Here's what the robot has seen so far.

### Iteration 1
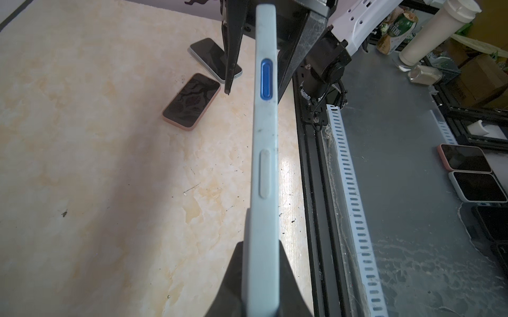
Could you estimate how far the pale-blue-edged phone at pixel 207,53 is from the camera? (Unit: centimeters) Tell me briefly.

Close to 48.2 cm.

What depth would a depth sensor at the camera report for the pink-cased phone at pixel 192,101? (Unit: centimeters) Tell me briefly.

40.6 cm.


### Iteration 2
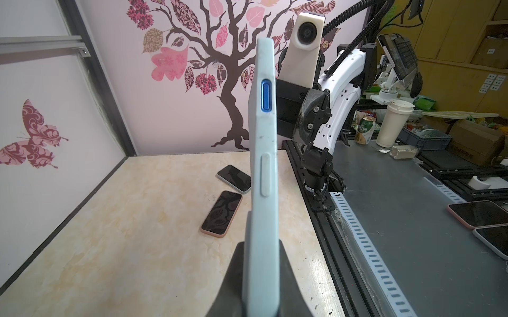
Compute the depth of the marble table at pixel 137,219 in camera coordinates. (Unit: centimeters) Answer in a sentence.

It's roughly 51.6 cm from the lens.


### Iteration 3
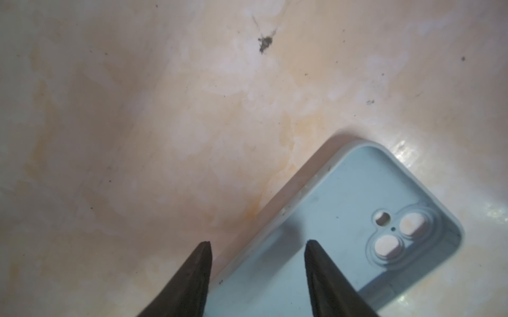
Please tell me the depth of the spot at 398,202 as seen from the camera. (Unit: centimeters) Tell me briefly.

Roughly 9.8 cm.

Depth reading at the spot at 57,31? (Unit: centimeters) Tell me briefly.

9.6 cm or so.


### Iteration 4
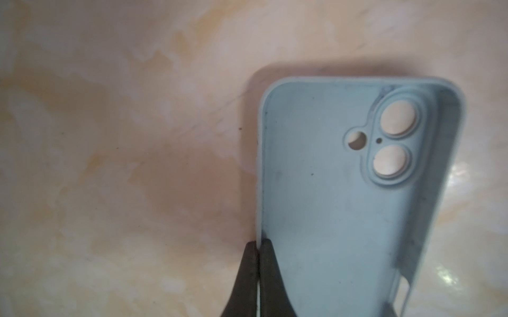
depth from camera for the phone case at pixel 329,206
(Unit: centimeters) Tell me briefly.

Around 8.8 cm.

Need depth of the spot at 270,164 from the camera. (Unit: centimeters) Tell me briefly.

8.4 cm.

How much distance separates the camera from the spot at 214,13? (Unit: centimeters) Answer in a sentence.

I'd say 7.6 cm.


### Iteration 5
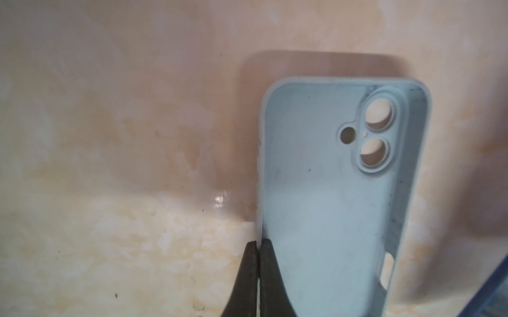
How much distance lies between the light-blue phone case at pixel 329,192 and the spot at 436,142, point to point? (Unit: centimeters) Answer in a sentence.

My estimate is 6.3 cm.

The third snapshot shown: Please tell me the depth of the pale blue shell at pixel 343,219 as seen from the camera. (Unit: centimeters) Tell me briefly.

Roughly 10.3 cm.


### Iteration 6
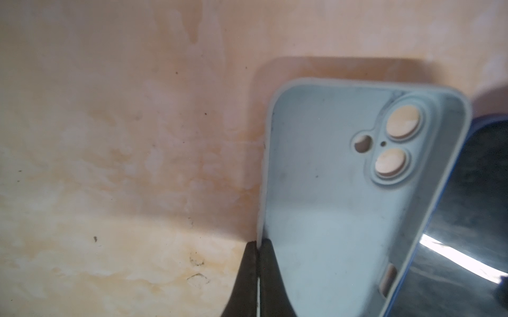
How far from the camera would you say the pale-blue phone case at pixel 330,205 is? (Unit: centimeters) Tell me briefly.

9.2 cm.

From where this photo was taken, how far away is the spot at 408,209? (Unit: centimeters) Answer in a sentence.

Its depth is about 9.1 cm.

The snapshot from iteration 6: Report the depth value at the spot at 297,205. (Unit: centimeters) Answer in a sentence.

I'd say 9.2 cm.

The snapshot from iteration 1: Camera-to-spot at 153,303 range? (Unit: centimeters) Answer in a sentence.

I'd say 25.5 cm.

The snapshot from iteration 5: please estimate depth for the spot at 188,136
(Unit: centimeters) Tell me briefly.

Looks like 9.1 cm.

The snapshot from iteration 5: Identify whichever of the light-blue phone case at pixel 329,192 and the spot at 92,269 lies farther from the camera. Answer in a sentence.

The spot at 92,269 lies farther out.

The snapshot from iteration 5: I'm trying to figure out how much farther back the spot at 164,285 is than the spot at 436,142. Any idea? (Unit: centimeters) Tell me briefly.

3.5 cm, approximately.

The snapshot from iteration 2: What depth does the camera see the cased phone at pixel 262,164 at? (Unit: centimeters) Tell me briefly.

Maybe 6.9 cm.

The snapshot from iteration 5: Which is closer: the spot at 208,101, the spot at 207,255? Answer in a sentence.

The spot at 208,101 is closest.

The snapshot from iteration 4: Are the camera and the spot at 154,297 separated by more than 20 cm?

Nope.

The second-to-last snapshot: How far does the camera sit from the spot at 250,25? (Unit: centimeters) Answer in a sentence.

The spot at 250,25 sits about 7.5 cm away.

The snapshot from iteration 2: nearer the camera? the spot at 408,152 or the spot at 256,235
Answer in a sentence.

The nearer one is the spot at 256,235.

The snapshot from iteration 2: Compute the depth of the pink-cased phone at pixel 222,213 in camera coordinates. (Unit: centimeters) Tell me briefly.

About 52.3 cm from the camera.

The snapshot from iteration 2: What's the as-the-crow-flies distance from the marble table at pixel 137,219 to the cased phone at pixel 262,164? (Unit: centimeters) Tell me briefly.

Straight line: 59.6 cm.

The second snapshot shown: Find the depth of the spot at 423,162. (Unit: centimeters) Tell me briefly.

About 71.7 cm.

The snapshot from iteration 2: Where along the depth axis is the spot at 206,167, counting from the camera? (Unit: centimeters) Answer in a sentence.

That's 71.1 cm.

